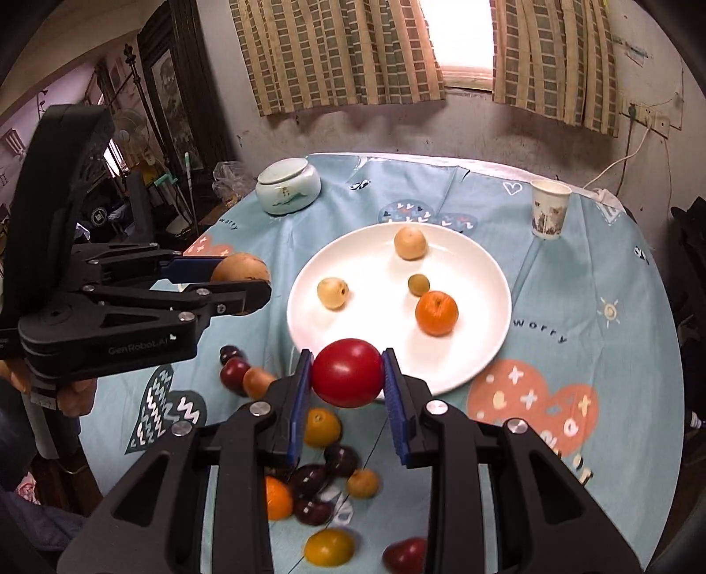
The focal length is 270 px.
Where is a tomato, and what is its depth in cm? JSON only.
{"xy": [347, 373], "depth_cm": 10.2}
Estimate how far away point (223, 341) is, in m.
0.330
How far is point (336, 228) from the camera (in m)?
0.451
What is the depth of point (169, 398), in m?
0.271
